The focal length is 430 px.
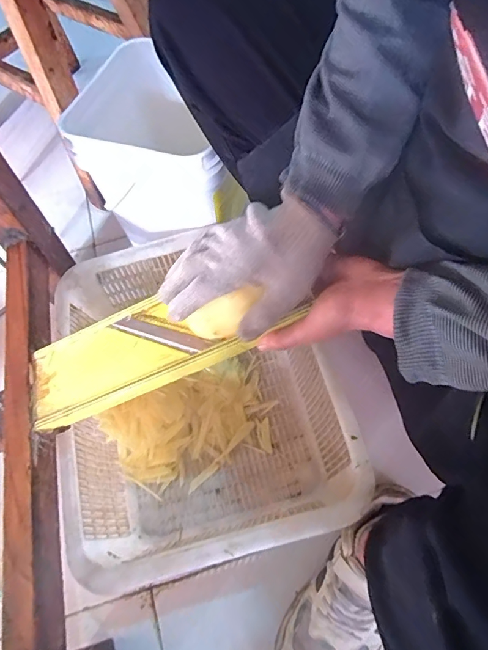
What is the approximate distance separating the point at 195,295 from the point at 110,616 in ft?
1.44

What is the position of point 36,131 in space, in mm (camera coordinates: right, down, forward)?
(-491, -458, 1022)

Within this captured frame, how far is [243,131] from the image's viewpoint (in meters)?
0.46

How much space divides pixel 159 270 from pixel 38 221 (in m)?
0.19

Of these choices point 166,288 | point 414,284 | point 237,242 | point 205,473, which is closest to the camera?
point 414,284

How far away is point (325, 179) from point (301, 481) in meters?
0.42

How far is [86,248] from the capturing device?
0.83 m

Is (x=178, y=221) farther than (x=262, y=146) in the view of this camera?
Yes

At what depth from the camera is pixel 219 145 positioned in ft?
1.60

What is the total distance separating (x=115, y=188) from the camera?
662 millimetres

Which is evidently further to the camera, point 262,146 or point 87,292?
point 87,292

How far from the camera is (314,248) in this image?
379mm

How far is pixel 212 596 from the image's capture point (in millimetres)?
546

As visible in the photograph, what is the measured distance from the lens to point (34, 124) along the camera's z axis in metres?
1.04

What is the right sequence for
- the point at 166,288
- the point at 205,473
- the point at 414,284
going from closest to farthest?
the point at 414,284 → the point at 166,288 → the point at 205,473

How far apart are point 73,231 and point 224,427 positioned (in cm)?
51.7

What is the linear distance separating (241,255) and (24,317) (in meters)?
0.32

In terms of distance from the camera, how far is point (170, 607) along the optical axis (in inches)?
21.45

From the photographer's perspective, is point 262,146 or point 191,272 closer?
point 191,272

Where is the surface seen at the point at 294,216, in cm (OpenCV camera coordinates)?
(4.4, -9.4, 37.5)

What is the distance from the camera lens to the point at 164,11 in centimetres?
42.4

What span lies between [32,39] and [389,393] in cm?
76.3

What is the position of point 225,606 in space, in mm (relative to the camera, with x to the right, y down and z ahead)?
(-22, 350, 537)
